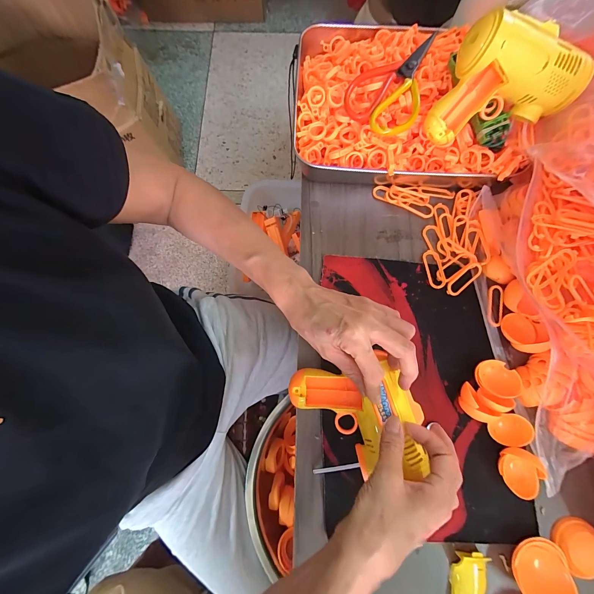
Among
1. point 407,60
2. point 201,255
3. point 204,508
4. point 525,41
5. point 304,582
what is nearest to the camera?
point 304,582

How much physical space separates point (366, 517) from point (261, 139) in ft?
4.471

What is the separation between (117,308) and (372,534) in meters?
0.254

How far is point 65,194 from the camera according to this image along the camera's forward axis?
186 mm

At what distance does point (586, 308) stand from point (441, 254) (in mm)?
153

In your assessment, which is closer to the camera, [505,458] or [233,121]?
[505,458]

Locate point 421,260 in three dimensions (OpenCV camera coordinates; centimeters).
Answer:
(16.7, -4.9, 37.8)

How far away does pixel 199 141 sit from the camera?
1.247m

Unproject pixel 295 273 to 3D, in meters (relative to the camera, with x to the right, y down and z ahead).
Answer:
(-0.001, -0.025, 0.296)

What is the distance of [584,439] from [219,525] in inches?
19.28

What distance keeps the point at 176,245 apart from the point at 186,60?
3.087ft

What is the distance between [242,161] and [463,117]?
41.64 inches

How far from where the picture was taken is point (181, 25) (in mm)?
1382

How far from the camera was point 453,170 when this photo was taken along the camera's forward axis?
35.0cm

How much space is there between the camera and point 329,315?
10.38 inches

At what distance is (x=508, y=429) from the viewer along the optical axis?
31.5cm

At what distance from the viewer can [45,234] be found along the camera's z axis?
0.176m

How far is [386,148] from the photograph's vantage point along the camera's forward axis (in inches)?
13.48

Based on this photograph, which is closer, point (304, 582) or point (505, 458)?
point (304, 582)

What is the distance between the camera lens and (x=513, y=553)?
0.286 metres

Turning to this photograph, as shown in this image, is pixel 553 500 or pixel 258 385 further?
pixel 258 385

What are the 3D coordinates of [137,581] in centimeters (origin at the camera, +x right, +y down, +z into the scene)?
(-26.7, 47.6, 47.0)

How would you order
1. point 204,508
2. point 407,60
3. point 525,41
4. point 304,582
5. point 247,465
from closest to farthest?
point 304,582, point 525,41, point 407,60, point 204,508, point 247,465
